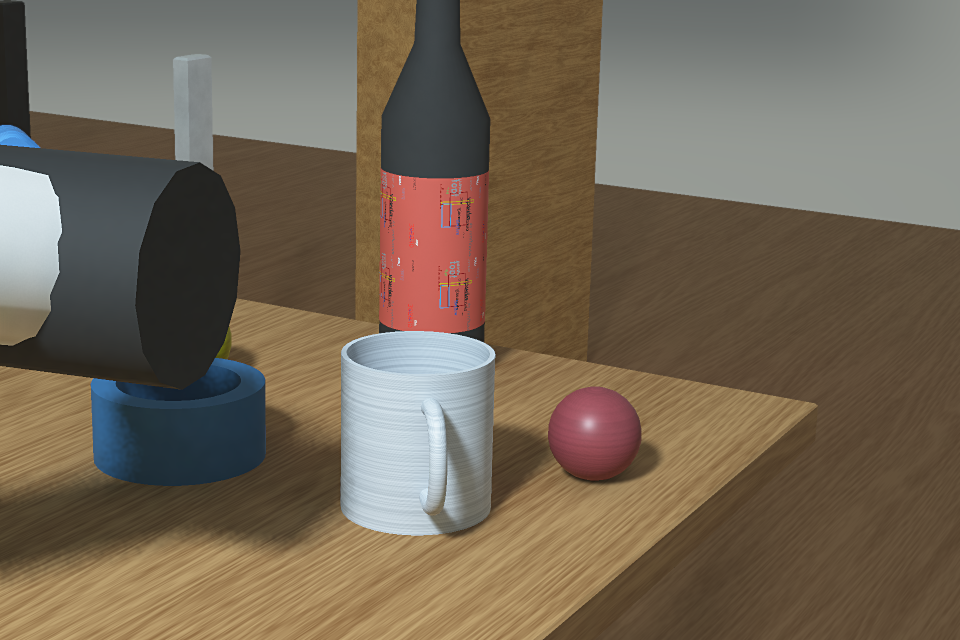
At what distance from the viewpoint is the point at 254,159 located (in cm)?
609.2

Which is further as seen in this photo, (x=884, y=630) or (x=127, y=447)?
(x=884, y=630)

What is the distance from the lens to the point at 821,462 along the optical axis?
10.622 ft

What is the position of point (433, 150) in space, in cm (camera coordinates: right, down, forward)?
(-3.2, -11.5, 115.6)

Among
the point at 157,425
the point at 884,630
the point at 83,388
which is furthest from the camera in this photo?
the point at 884,630

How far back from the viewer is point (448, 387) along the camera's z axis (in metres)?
0.929

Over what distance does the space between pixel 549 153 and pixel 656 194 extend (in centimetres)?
230.6

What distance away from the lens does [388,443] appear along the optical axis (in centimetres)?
93.6

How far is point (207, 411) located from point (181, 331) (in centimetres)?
23.5

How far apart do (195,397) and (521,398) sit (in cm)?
23.1

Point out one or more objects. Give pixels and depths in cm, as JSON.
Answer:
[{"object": "mug", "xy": [416, 432], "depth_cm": 93.1}]

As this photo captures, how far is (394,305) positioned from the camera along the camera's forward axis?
3.923 ft

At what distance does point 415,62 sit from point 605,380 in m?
0.266

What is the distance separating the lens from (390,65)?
3.057m

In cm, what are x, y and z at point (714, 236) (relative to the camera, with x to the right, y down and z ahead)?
(69.9, -24.9, 508.5)

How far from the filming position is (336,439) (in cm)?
109.5

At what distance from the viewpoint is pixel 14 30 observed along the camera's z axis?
14.171ft

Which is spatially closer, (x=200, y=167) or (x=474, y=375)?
(x=200, y=167)
